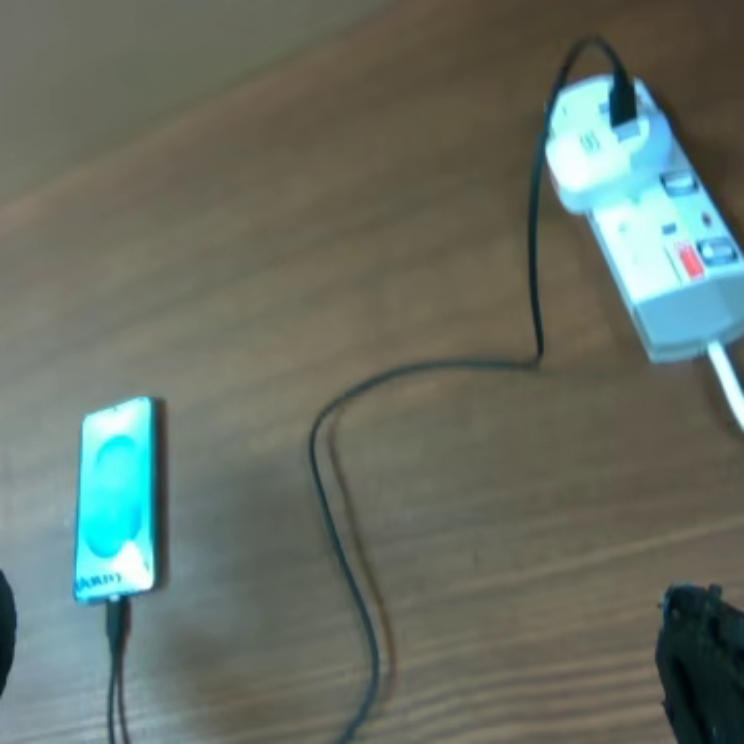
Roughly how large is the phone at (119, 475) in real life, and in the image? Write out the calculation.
Physical size ~ 14.6 cm
Edges: (119, 404), (119, 596)
Size in the image = 596 - 404 = 192 px
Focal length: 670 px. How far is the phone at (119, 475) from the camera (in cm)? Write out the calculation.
Distance = focal length * physical size / size in the image = 670 * 14.6 / 192 = 50.9 cm
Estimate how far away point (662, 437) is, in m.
0.371
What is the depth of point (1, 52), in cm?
58.5
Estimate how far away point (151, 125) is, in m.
0.677
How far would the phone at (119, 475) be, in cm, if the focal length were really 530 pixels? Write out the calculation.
Distance = focal length * physical size / size in the image = 530 * 14.6 / 192 = 40.3 cm
